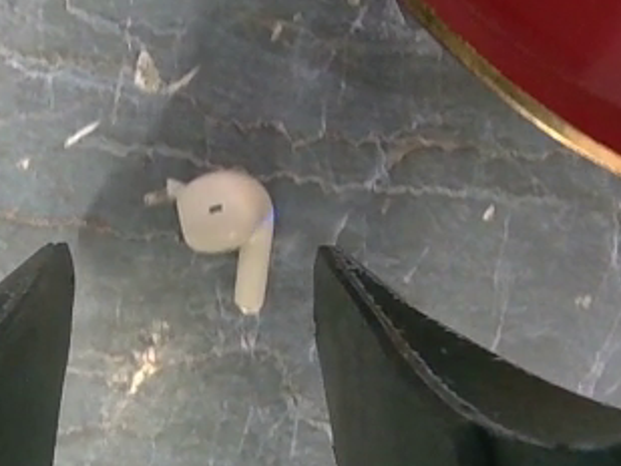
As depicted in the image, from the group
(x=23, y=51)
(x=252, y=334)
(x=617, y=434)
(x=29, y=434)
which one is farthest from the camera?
(x=252, y=334)

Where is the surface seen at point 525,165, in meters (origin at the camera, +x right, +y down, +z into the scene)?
(0.043, -0.014, 0.165)

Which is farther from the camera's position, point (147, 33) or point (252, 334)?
point (252, 334)

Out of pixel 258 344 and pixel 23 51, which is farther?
pixel 258 344

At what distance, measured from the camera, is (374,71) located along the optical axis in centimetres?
15.3

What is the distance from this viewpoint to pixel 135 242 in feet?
0.52

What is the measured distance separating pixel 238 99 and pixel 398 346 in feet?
0.23

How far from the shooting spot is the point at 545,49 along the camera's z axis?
0.15 metres

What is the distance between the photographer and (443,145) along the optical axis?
16.1 cm

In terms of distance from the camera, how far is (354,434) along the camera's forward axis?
0.12 metres

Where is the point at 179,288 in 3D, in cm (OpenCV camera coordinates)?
(-2.8, 1.1, 16.4)

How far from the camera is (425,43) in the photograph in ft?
0.50

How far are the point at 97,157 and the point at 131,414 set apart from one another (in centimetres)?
5.9

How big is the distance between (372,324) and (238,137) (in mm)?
60

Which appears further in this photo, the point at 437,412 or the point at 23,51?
the point at 23,51

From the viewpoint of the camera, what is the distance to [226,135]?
0.15m

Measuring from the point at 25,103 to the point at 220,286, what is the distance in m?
0.06

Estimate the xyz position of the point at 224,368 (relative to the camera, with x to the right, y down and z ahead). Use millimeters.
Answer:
(-19, 29, 172)

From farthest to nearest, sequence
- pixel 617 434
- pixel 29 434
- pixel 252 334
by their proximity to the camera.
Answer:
pixel 252 334
pixel 29 434
pixel 617 434

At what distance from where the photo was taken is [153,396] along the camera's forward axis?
172 mm

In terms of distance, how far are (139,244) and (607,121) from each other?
9.1 cm

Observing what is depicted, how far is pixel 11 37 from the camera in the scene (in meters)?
0.14
